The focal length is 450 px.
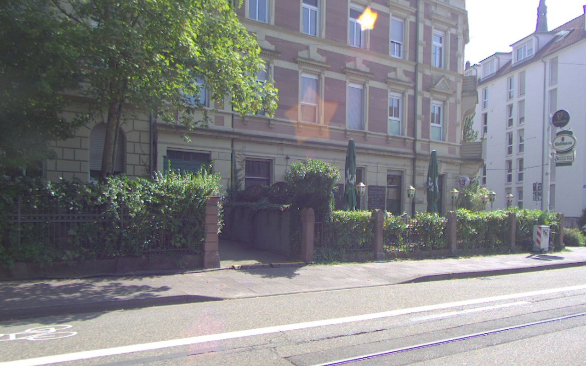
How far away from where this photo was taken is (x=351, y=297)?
26.3 ft

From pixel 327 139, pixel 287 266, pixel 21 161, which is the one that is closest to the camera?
pixel 21 161

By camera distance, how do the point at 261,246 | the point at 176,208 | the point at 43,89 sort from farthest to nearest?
the point at 261,246, the point at 176,208, the point at 43,89

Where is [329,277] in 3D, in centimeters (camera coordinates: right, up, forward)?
(84, -209, 1031)

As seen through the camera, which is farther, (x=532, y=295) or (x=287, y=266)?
(x=287, y=266)

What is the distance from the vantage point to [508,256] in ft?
49.1

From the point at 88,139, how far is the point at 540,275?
14095 mm

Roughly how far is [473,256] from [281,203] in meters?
6.60

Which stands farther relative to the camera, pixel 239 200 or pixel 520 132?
pixel 520 132

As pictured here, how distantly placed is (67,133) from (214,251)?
4.12 metres

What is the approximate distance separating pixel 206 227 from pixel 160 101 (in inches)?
131

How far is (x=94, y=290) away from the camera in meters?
7.53

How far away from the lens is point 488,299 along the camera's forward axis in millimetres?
7995

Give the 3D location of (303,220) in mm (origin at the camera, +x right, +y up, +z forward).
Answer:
(287, -977, 12341)

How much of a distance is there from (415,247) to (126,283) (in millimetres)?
9719

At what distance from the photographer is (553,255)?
15657mm

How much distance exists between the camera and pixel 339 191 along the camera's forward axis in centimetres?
2062

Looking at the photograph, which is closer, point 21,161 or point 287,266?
point 21,161

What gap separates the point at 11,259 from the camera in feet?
28.3

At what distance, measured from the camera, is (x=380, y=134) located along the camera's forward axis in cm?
2226

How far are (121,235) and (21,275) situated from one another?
2063 millimetres

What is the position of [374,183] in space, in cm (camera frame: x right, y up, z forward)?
(390, -4, 2183)

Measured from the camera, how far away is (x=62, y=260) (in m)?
9.12
